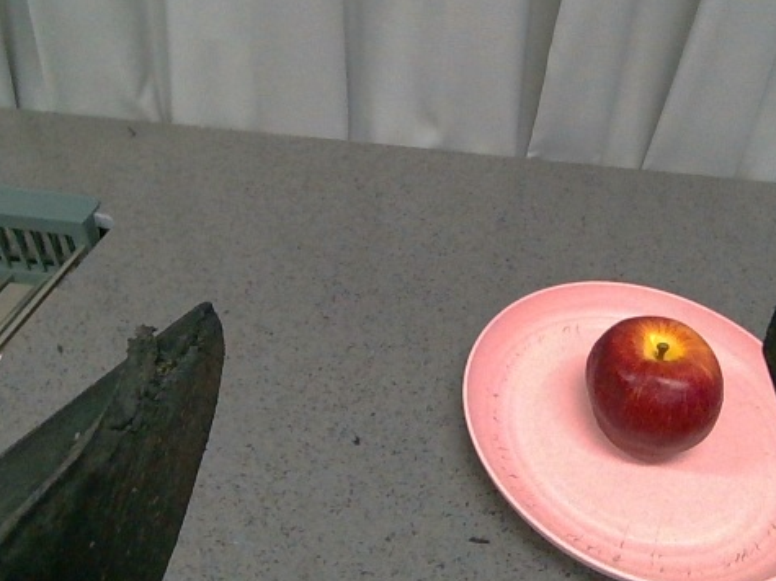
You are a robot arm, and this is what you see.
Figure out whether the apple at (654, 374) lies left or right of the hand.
That's right.
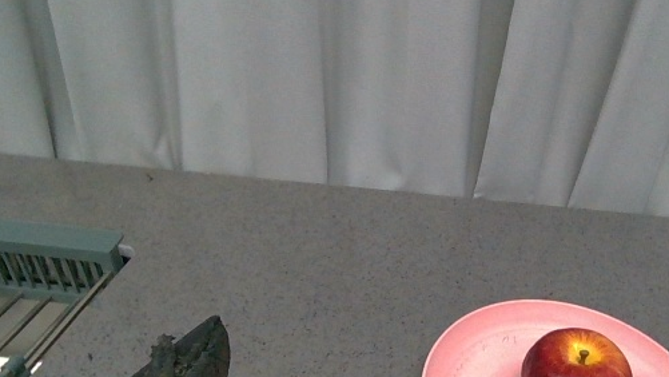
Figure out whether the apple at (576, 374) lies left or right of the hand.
That's right.
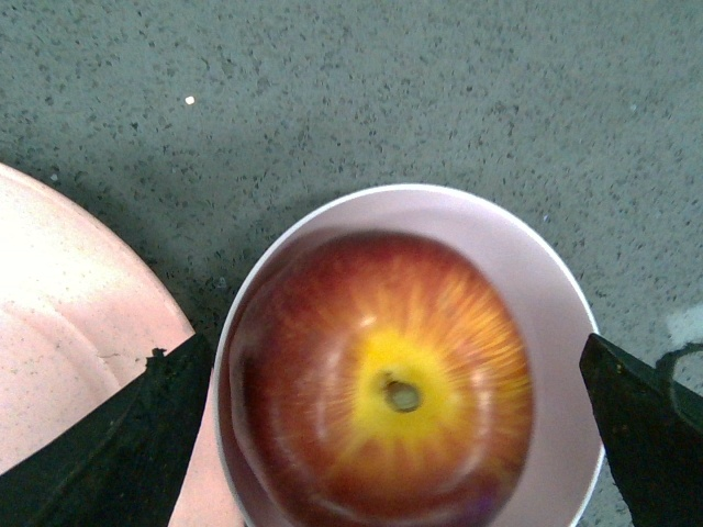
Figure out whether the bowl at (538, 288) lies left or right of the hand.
That's right.
